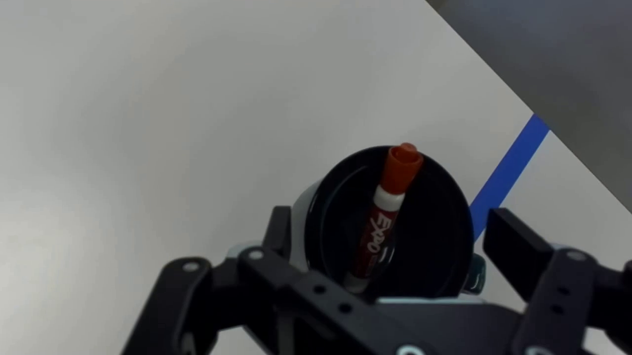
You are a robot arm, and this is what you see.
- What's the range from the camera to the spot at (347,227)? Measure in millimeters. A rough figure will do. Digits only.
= 273
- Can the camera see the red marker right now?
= Yep.
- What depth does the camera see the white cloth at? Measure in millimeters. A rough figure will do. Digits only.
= Not in frame.
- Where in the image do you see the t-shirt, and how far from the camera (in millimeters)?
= No t-shirt visible.
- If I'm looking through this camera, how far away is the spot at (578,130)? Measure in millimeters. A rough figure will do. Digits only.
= 1063
